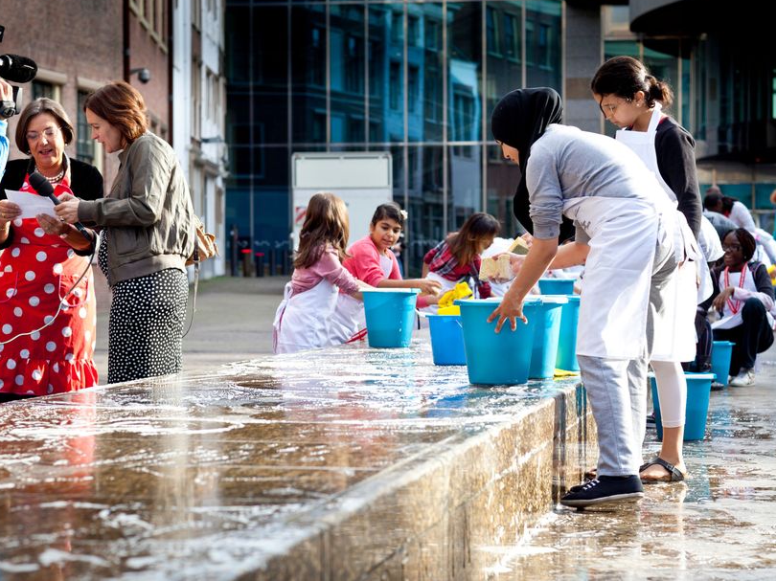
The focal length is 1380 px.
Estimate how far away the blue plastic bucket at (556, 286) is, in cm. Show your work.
Opposite edges: (538, 286), (575, 286)
Physical size: about 22.4 cm
Size in pixels = 575 - 538 = 37 px
Distance = focal length * physical size / size in pixels = 1380 * 22.4 / 37 = 835.5 cm
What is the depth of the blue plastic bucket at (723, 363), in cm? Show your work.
Opposite edges: (727, 340), (722, 386)
Physical size: about 30.2 cm
Size in pixels = sqrt((727 - 722)^2 + (386 - 340)^2) = 46 px
Distance = focal length * physical size / size in pixels = 1380 * 30.2 / 46 = 906.0 cm
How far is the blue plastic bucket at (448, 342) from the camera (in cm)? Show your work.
Opposite edges: (443, 315), (450, 365)
Physical size: about 22.3 cm
Size in pixels = sqrt((450 - 443)^2 + (365 - 315)^2) = 50 px
Distance = focal length * physical size / size in pixels = 1380 * 22.3 / 50 = 615.5 cm
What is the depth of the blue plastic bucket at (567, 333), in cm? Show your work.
Opposite edges: (568, 295), (566, 370)
Physical size: about 32.8 cm
Size in pixels = sqrt((568 - 566)^2 + (370 - 295)^2) = 75 px
Distance = focal length * physical size / size in pixels = 1380 * 32.8 / 75 = 603.5 cm
